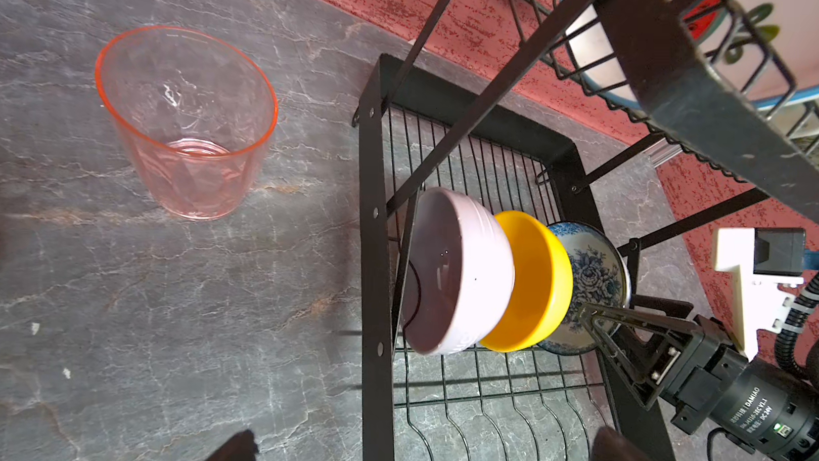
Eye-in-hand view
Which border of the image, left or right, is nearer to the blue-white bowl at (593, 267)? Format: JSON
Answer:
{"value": "right"}
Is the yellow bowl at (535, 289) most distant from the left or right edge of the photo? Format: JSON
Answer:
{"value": "left"}
